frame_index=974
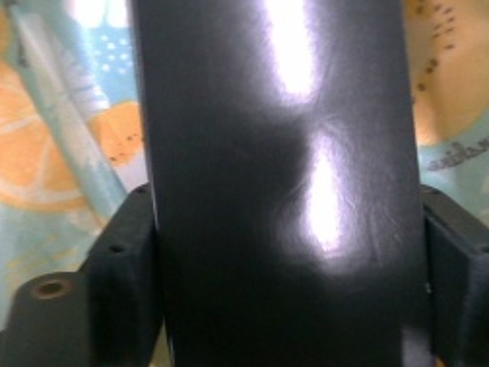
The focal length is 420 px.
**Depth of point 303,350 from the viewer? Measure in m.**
0.079 metres.

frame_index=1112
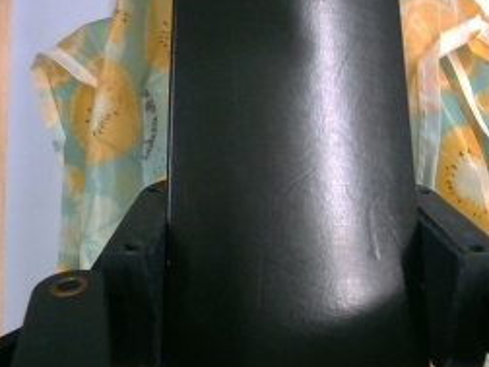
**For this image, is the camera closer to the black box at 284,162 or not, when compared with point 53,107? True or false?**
true

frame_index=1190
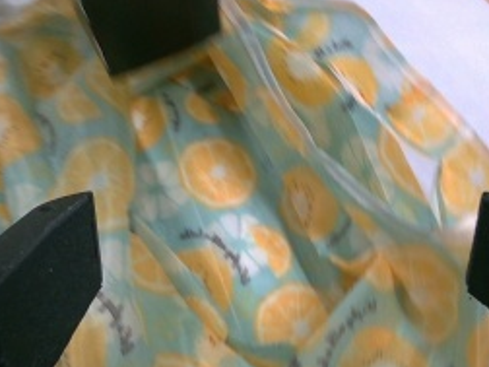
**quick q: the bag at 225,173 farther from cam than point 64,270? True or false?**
true

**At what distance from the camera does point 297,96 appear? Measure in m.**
Estimated at 0.228 metres.

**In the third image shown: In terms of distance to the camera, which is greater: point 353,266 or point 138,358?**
Point 353,266 is deeper.

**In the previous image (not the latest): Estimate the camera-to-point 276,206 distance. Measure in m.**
The depth is 0.084 metres.

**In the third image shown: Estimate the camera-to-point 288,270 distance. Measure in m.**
0.252 metres.

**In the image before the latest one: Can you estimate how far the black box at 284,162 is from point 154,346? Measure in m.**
It comes to 0.043 metres.

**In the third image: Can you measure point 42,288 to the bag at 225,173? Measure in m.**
It comes to 0.208 metres.

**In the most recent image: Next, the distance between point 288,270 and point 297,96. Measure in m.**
approx 0.102 metres

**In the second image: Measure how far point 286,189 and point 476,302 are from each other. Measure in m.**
Somewhere around 0.039 metres.

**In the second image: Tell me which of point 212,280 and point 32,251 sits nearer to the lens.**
Point 212,280 is closest.

